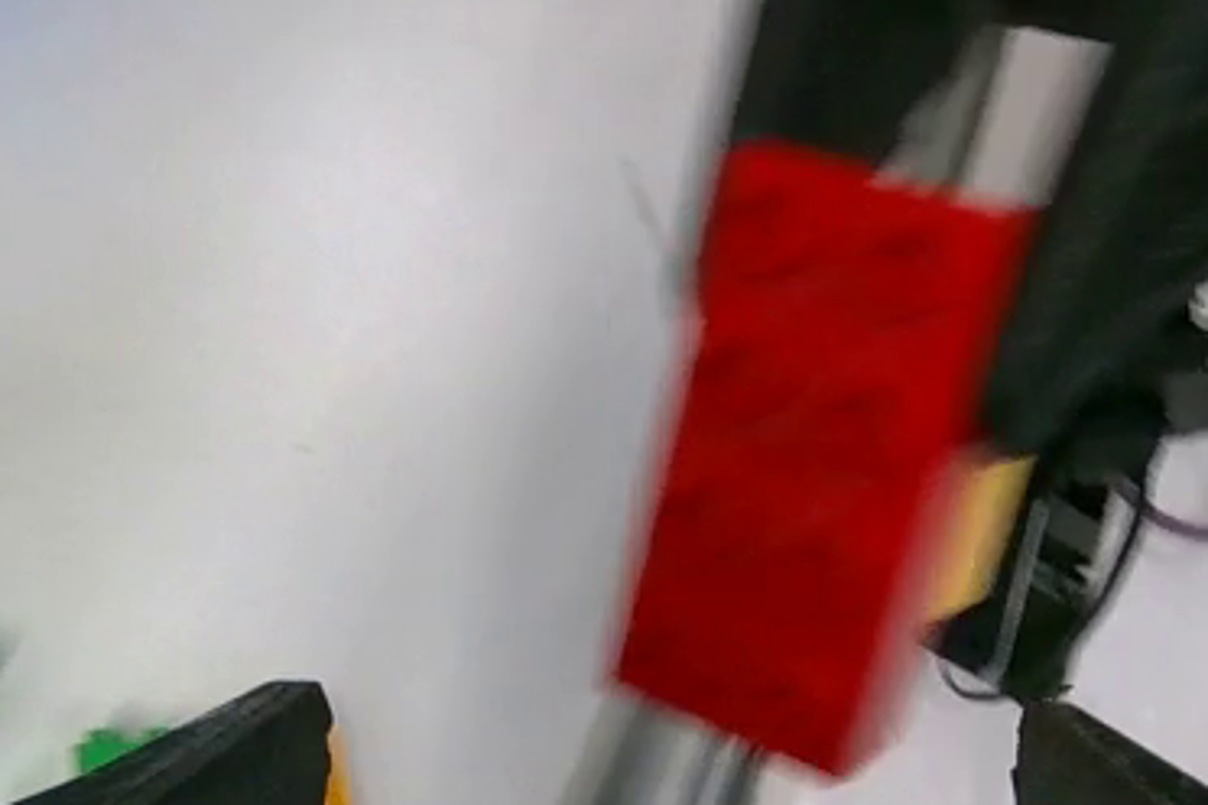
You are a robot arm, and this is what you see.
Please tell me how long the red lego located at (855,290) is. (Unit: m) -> 0.061 m
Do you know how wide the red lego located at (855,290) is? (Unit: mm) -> 30 mm
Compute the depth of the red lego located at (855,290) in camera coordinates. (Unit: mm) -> 131 mm
